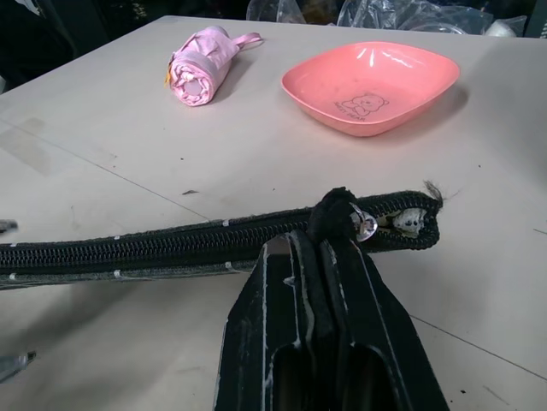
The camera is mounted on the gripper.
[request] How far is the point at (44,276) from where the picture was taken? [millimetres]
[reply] 117 mm
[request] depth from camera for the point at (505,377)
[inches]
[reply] 6.1 in
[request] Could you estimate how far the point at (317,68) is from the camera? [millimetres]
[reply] 352 mm
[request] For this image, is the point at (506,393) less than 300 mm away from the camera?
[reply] yes
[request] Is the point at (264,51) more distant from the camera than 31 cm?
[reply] yes
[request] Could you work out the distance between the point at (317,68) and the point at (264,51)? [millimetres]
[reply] 147 mm
